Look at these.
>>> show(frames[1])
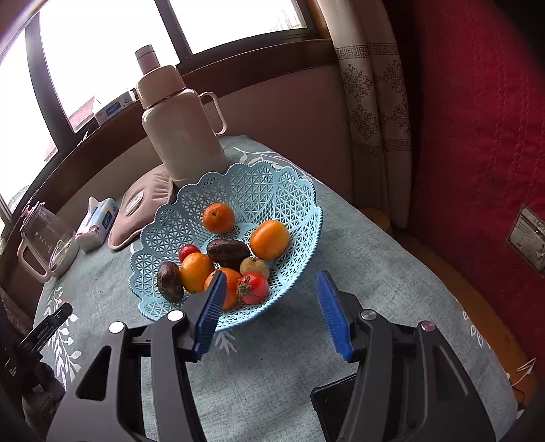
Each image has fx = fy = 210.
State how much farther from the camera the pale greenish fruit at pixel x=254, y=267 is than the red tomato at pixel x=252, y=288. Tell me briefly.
Estimated 2.8 cm.

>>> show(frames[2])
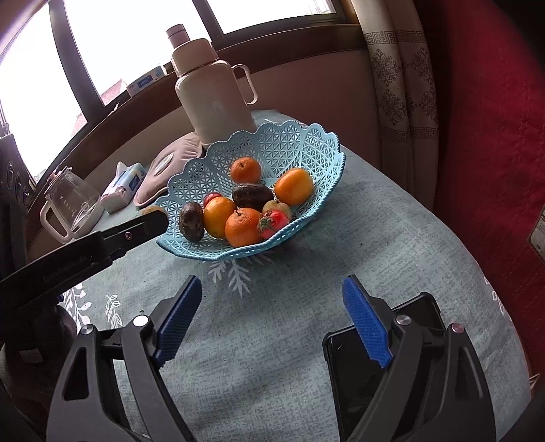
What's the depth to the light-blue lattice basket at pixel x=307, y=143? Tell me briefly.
Close to 24.1 cm.

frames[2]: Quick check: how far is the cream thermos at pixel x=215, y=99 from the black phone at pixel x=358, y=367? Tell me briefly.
42.1 cm or so.

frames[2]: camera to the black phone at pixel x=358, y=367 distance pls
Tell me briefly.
Estimated at 9.6 cm.

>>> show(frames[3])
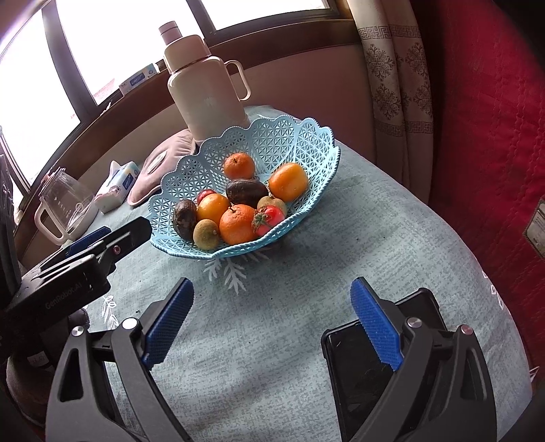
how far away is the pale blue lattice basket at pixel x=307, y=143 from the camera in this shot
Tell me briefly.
Roughly 23.1 cm from the viewpoint.

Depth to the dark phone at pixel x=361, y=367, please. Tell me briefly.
It's roughly 9.3 cm from the lens.

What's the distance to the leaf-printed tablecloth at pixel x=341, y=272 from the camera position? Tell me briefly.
The camera is 14.8 cm from the leaf-printed tablecloth at pixel x=341, y=272.

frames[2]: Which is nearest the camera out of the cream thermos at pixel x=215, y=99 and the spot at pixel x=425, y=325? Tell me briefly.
The spot at pixel x=425, y=325, I think.

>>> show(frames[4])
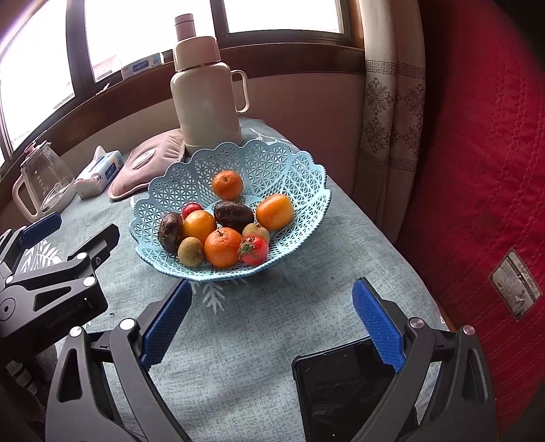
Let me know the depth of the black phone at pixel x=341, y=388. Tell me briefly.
Depth: 10.6 cm.

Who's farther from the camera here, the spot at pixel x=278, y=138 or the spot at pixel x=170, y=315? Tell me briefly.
Probably the spot at pixel x=278, y=138.

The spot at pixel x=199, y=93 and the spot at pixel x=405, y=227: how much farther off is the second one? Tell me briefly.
Roughly 59.1 cm farther from the camera.

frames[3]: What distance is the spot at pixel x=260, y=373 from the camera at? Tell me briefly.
11.5 cm.

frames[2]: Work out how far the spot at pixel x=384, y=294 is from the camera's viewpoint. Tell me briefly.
The camera is 12.4 cm from the spot at pixel x=384, y=294.

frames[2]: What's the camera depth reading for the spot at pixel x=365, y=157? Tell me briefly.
That's 85.1 cm.

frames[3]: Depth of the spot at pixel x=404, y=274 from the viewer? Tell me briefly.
12.4 cm.

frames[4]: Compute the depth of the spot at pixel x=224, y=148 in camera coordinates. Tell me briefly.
Roughly 28.3 cm.

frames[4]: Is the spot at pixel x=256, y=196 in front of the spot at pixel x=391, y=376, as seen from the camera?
nope

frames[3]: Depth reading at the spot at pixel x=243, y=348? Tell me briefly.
Close to 13.1 cm.

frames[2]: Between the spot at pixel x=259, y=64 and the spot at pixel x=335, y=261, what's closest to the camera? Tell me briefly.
The spot at pixel x=335, y=261 is nearer the lens.

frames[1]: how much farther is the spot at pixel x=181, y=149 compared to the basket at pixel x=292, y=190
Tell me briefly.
Roughly 10.6 cm farther from the camera.

